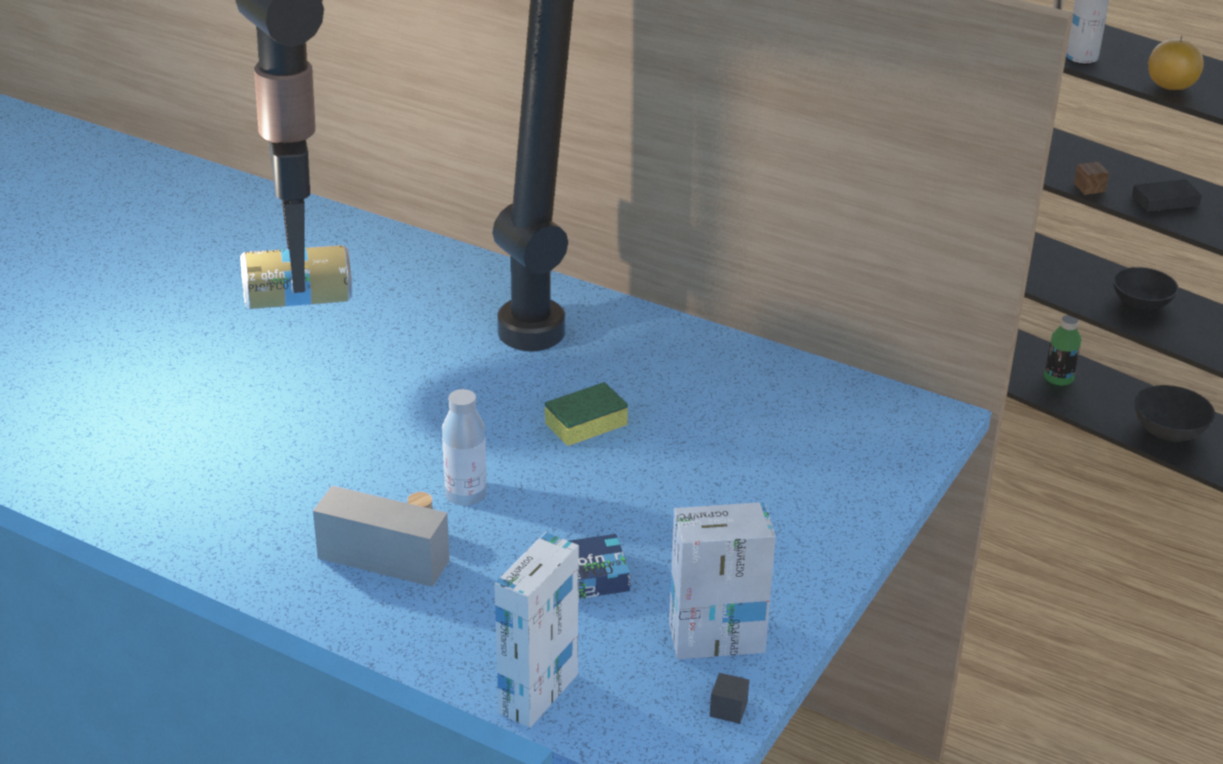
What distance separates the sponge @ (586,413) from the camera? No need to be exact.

It's about 7 feet away.

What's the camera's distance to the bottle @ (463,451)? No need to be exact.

Its depth is about 7 feet.

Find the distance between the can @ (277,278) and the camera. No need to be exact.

Its depth is about 7 feet.

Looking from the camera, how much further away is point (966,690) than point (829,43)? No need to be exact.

Depth difference is 2 feet.

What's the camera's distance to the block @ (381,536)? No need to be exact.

It's 6 feet away.

